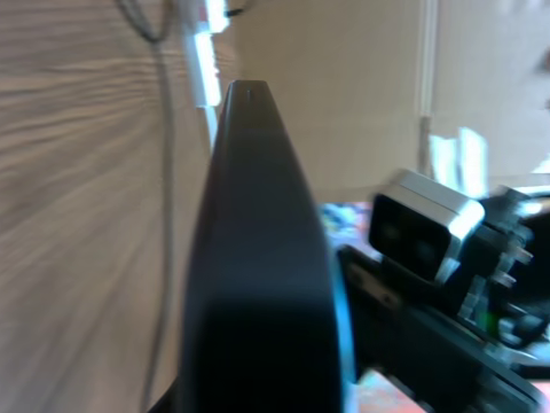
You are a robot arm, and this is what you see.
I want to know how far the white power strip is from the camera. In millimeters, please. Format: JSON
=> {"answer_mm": 489}
